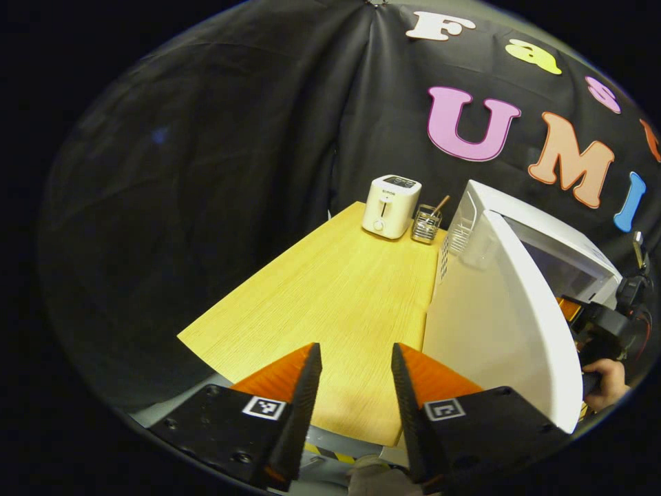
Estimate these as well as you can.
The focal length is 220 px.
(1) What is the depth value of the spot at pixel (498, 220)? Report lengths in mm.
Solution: 220 millimeters or so.
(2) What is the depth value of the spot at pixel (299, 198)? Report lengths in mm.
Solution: 814 millimeters or so.
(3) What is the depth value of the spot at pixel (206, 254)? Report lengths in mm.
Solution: 496 millimeters or so.
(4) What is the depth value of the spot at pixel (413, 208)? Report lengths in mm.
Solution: 609 millimeters or so.
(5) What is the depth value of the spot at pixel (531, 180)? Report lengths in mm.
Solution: 465 millimeters or so.
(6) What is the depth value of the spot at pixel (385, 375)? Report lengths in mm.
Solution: 268 millimeters or so.
